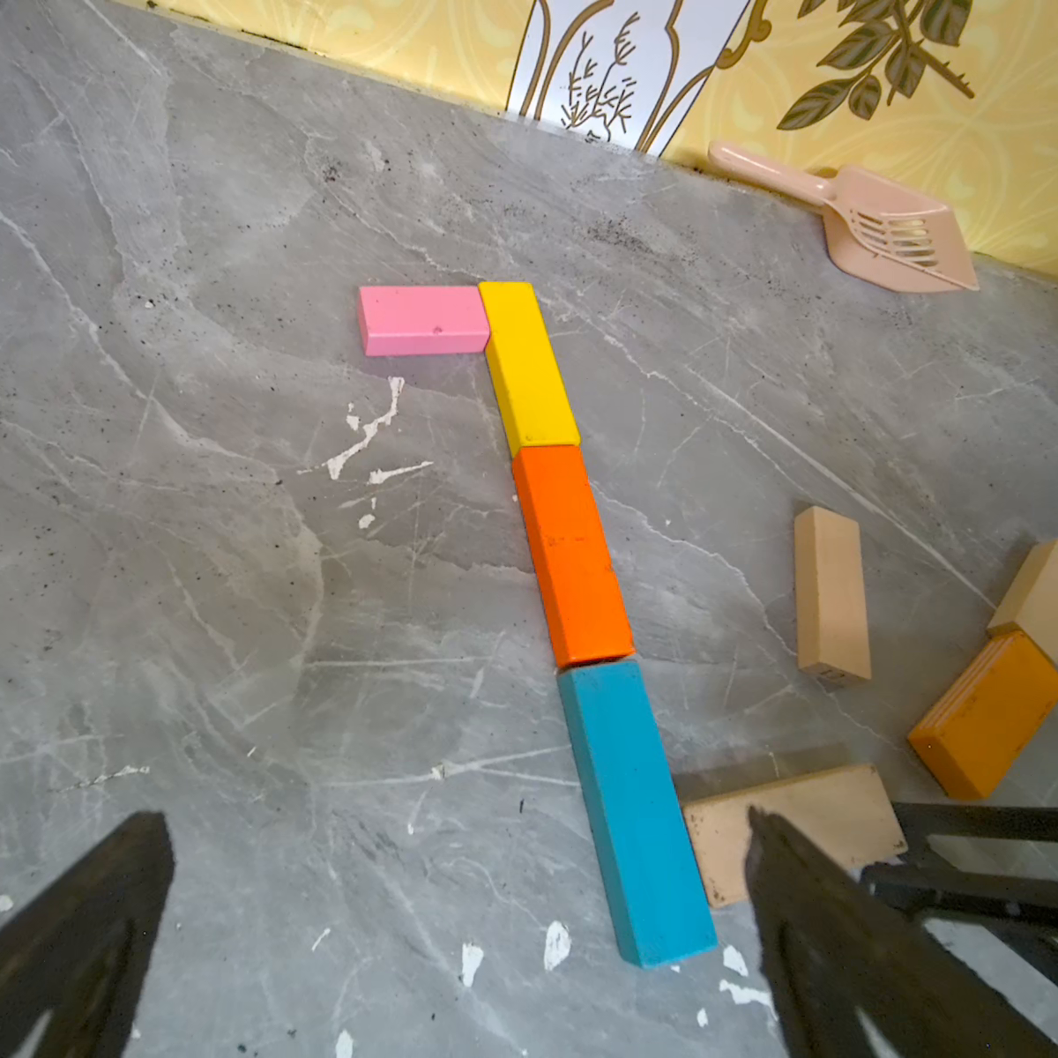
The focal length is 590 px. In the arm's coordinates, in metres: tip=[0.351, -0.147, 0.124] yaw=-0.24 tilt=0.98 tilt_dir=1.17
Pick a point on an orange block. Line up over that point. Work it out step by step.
Orange block: at (556, 497)
Spot straight below the gripper: (363, 851)
Offset right in the image ≈ 0.073 m
Offset up in the image ≈ 0.125 m
Image right, in the arm's axes = (cos(yaw), sin(yaw)) = (cos(-0.24), sin(-0.24)) = (0.971, -0.238)
Image up, in the arm's axes = (-sin(yaw), cos(yaw)) = (0.238, 0.971)
Move = offset right * image right + offset up * image up = 0.073 * (0.971, -0.238) + 0.125 * (0.238, 0.971) = (0.101, 0.104) m
Goal = tip + move = (0.351, -0.147) + (0.101, 0.104) = (0.452, -0.043) m
Length of the move = sqrt(0.101^2 + 0.104^2) = 0.145 m
Lined up before the move (within 0.02 m)? 0.145 >= 0.02, so no
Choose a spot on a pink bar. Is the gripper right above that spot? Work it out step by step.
Pink bar: at (415, 321)
Spot straight below the gripper: (363, 851)
Offset right in the image ≈ 0.010 m
Offset up in the image ≈ 0.205 m
Image right, in the arm's axes = (cos(yaw), sin(yaw)) = (cos(-0.24), sin(-0.24)) = (0.971, -0.238)
Image up, in the arm's axes = (-sin(yaw), cos(yaw)) = (0.238, 0.971)
Move = offset right * image right + offset up * image up = 0.010 * (0.971, -0.238) + 0.205 * (0.238, 0.971) = (0.058, 0.197) m
Goal = tip + move = (0.351, -0.147) + (0.058, 0.197) = (0.409, 0.050) m
Length of the move = sqrt(0.058^2 + 0.197^2) = 0.205 m
Lined up (within 0.02 m)? 0.205 >= 0.02, so no
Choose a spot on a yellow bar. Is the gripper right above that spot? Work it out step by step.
Yellow bar: at (539, 420)
Spot straight below the gripper: (363, 851)
Offset right in the image ≈ 0.068 m
Offset up in the image ≈ 0.162 m
Image right, in the arm's axes = (cos(yaw), sin(yaw)) = (cos(-0.24), sin(-0.24)) = (0.971, -0.238)
Image up, in the arm's axes = (-sin(yaw), cos(yaw)) = (0.238, 0.971)
Move = offset right * image right + offset up * image up = 0.068 * (0.971, -0.238) + 0.162 * (0.238, 0.971) = (0.105, 0.141) m
Goal = tip + move = (0.351, -0.147) + (0.105, 0.141) = (0.456, -0.006) m
Length of the move = sqrt(0.105^2 + 0.141^2) = 0.176 m
Lined up (within 0.02 m)? 0.176 >= 0.02, so no
